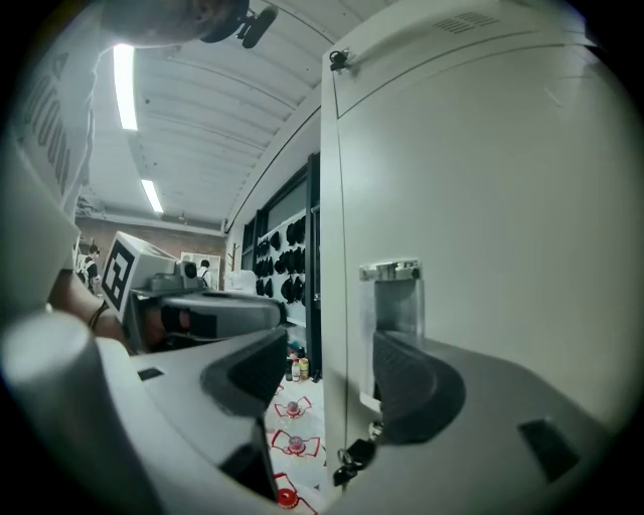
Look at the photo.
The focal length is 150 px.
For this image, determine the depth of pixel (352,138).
13 cm.

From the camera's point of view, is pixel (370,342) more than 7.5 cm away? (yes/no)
Yes.

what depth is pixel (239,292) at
125 cm.

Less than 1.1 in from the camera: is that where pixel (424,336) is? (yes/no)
No.

